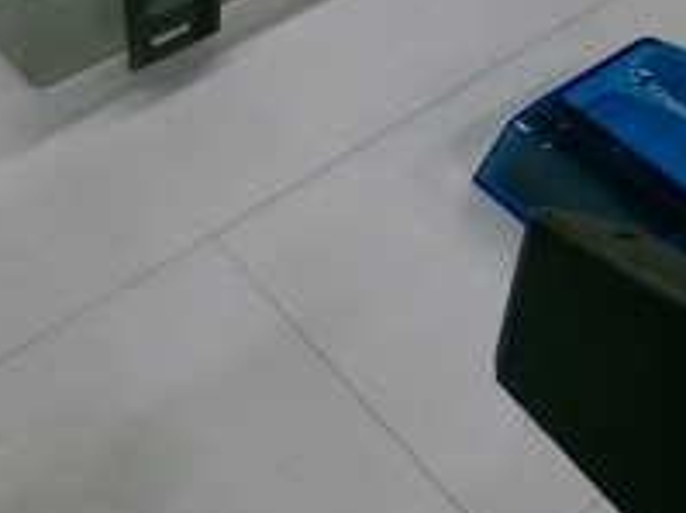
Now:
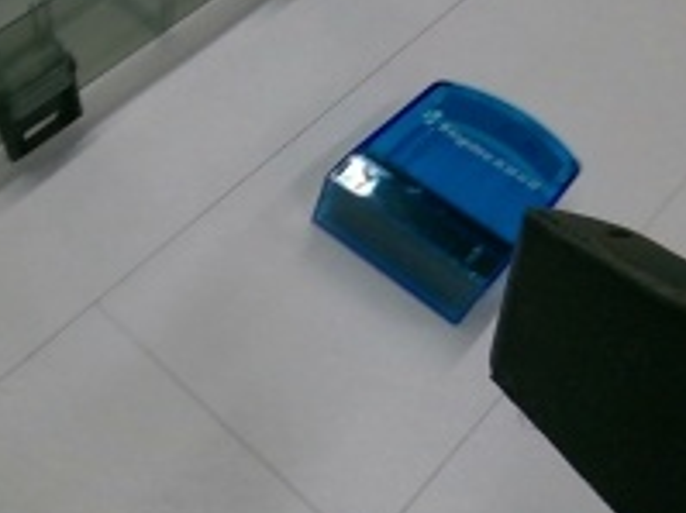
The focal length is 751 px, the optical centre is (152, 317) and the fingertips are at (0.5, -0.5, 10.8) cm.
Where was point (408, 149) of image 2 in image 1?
[602, 109]
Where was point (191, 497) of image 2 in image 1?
[309, 470]
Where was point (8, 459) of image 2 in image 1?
[95, 396]
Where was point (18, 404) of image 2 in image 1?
[113, 336]
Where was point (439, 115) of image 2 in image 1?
[646, 73]
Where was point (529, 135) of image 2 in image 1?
out of view
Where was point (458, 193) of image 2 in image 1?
[665, 162]
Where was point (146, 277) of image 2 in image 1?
[274, 216]
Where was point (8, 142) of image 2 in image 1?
[131, 50]
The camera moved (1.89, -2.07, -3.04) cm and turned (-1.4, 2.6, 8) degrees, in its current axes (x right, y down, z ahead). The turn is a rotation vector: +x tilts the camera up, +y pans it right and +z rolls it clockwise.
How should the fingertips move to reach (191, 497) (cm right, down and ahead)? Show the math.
Same point in image 1: (309, 470)
Lens distortion: small
Without the rotation = (309, 470) rotated by (1.4, -2.6, -8) degrees = (291, 429)
Disparity in x = 291 - 191 = 100 px
Pixels from centre = 291 - 152 = 139 px
Depth = (focal length · move right - pixels from centre · move ahead) / disparity = (751 · 1.89 - 139 · (-3.04)) / 100 = (1419.39 - (-422.56)) / 100 = 1841.95 / 100 = 18.4 cm
Right of the camera = (x - centre x) · depth / focal length = (191 - 152) · 18.4 / 751 = 1.0 cm
Down from the camera = (y - centre y) · depth / focal length = (497 - 317) · 18.4 / 751 = 4.4 cm
Offset = (right, down, depth) - fingertips = (1.0, 4.4, 18.4) - (0.5, -0.5, 10.8) = (0.5, 4.9, 7.6) cm
Would the fingertips close on that exact spot? no
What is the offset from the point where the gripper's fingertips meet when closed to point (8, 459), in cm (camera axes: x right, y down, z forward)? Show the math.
Same point in image 1: (95, 396)
Lens distortion: small
Without the rotation = (95, 396) rotated by (1.4, -2.6, -8) degrees = (71, 387)
Disparity in y = 387 - 459 = -72 px
Pixels from centre = 387 - 317 = 70 px
Depth = (focal length · move down - pixels from centre · move ahead) / disparity = (751 · (-2.07) - 70 · (-3.04)) / (-72) = (-1554.57 - (-212.8)) / (-72) = -1341.77 / (-72) = 18.6 cm
Right of the camera = (x - centre x) · depth / focal length = (8 - 152) · 18.6 / 751 = -3.6 cm
Down from the camera = (y - centre y) · depth / focal length = (459 - 317) · 18.6 / 751 = 3.5 cm
Offset = (right, down, depth) - fingertips = (-3.6, 3.5, 18.6) - (0.5, -0.5, 10.8) = (-4.1, 4.0, 7.8) cm
Would the fingertips close on that exact spot? no
